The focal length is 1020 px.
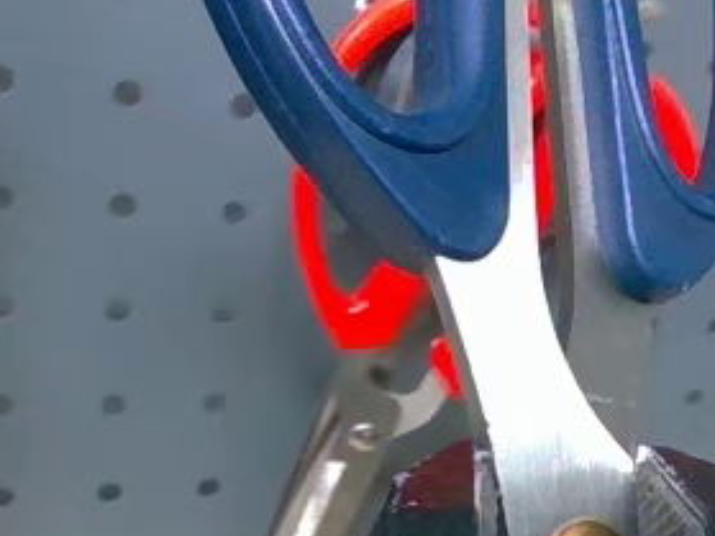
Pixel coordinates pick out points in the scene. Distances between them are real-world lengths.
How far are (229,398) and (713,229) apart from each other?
0.17 m

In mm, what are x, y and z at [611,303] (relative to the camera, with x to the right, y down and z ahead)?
(27, 4, 106)

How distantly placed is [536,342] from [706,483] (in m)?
0.02

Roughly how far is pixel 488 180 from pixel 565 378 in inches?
0.83

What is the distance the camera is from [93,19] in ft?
0.73

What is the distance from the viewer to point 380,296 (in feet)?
0.74

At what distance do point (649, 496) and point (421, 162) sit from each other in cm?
3.9

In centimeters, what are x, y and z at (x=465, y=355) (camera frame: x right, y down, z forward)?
(1.1, 0.9, 9.9)

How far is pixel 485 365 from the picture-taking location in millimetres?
98

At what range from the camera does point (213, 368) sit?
0.841ft

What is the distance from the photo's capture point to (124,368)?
0.25 metres

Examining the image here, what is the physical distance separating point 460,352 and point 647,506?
0.077 ft

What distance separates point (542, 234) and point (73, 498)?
189 millimetres

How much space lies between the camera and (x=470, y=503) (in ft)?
0.27

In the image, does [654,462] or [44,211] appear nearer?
[654,462]

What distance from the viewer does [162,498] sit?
26.8 cm

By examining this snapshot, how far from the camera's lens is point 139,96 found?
231 millimetres

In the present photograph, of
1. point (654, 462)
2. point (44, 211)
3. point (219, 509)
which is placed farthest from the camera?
point (219, 509)

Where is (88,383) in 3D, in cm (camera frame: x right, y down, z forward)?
(-6.4, 2.8, 25.1)

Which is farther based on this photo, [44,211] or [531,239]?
[44,211]

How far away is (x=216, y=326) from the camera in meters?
0.25

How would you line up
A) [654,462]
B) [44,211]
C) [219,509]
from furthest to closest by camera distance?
[219,509] > [44,211] > [654,462]
